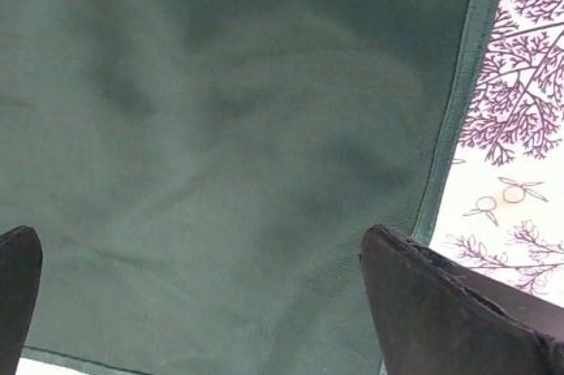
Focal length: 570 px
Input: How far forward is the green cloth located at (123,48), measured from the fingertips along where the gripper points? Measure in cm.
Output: 7.8 centimetres.
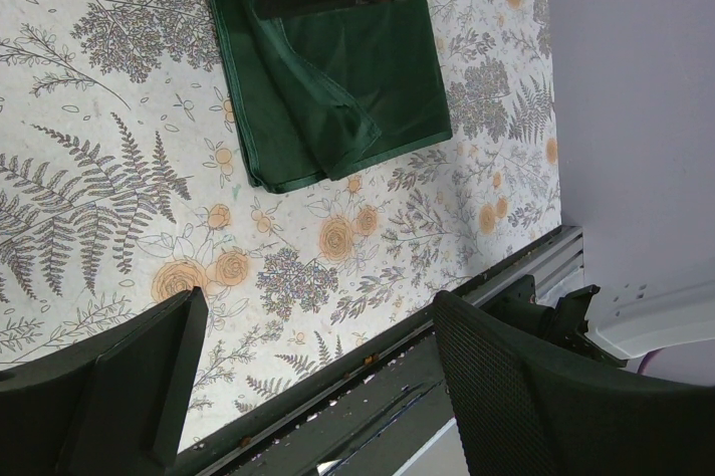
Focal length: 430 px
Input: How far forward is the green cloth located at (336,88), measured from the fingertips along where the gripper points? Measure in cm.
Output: 21.9 centimetres.
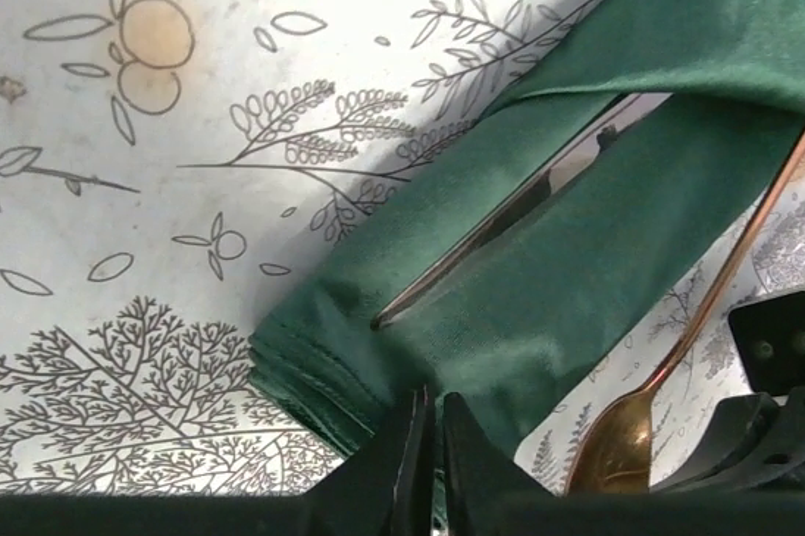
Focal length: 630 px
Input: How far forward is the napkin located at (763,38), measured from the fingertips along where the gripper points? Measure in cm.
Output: 6.8 centimetres.
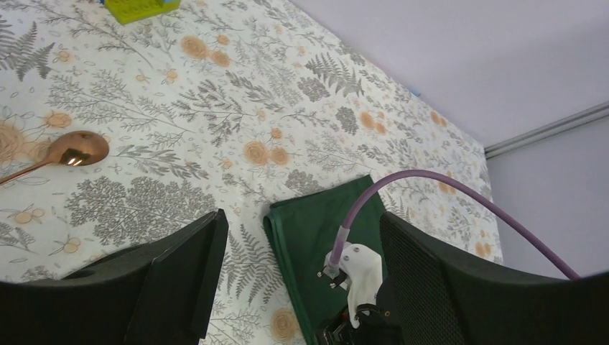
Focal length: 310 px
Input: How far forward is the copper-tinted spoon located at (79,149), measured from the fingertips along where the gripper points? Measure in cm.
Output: 14.8 centimetres.
